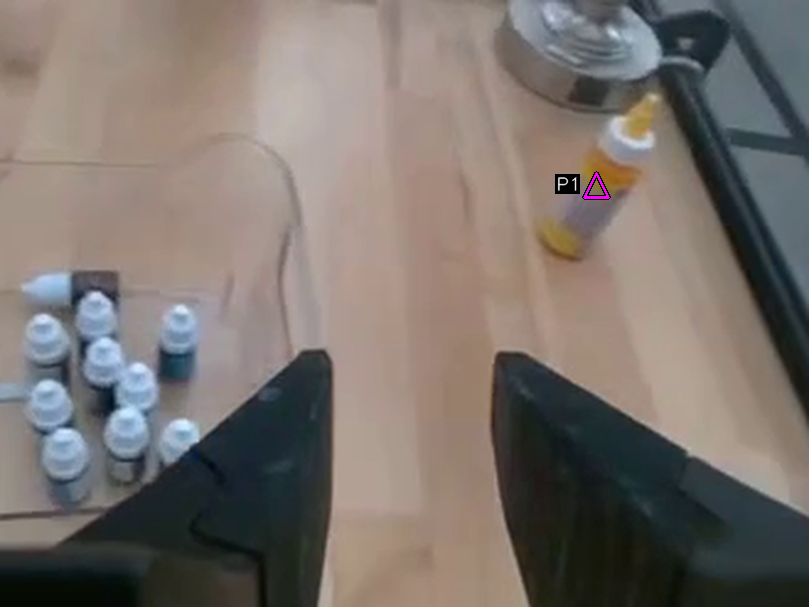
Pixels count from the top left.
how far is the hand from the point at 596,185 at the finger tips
~39.3 cm
